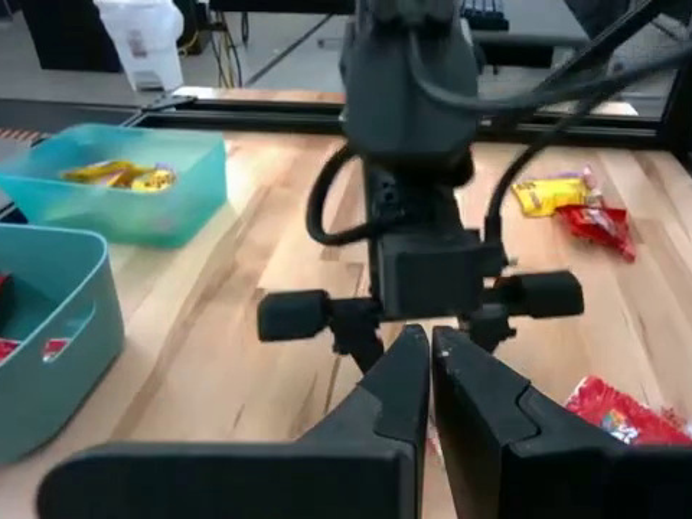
**Question:** Compute the depth of pixel column 586, row 388 in camera coordinates. No need to be exact. Tell me briefly.
**Answer:** Around 29 cm.

**Question:** Which is more close to camera, pixel column 202, row 306 or pixel column 391, row 296? Answer in a sentence.
**Answer:** Pixel column 391, row 296 is closer to the camera.

**Question:** Between pixel column 41, row 346 and pixel column 22, row 82, which is nearer the lens? Answer in a sentence.
**Answer:** Pixel column 41, row 346 is closer to the camera.

